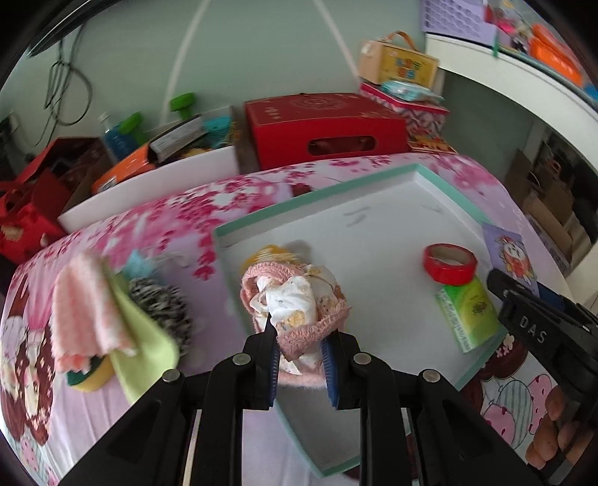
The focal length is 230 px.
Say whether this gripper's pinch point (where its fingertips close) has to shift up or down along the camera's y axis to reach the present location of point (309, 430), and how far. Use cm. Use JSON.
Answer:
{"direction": "down", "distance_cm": 8.8}

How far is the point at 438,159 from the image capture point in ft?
1.134

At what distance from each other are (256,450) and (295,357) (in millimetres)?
105

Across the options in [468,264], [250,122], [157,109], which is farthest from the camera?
[157,109]

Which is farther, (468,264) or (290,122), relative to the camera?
(290,122)

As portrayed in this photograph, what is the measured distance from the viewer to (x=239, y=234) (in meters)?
0.232

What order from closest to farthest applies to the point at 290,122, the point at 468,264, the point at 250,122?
the point at 468,264 < the point at 290,122 < the point at 250,122

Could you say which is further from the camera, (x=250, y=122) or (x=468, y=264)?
(x=250, y=122)

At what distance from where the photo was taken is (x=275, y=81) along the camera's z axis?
47.8 centimetres

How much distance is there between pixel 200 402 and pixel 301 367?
56 millimetres

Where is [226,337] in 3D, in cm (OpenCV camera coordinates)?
(-5.9, 6.7, 17.7)

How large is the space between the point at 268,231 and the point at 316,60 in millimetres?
549

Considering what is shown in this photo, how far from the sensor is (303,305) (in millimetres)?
90

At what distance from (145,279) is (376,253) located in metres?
0.213

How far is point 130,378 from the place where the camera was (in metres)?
0.114

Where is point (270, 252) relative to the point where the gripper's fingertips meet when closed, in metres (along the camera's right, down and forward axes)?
(-0.024, -0.039, 0.075)

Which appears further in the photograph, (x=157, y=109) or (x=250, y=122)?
(x=157, y=109)

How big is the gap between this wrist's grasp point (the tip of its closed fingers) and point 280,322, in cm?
3.9

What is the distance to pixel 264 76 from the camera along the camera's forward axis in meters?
0.460

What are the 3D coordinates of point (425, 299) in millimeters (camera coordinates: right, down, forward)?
(117, 38, 186)

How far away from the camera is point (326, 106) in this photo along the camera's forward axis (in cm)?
41.7

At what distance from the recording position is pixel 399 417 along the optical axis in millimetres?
48

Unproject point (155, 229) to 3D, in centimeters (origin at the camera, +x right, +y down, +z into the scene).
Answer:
(-18.8, -3.6, 26.1)

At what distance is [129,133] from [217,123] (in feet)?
0.786

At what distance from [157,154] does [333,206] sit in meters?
0.284

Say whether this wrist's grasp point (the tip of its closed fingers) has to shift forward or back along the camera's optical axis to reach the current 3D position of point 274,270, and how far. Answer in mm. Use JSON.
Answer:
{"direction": "back", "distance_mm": 22}

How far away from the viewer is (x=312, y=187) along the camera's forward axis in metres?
0.291
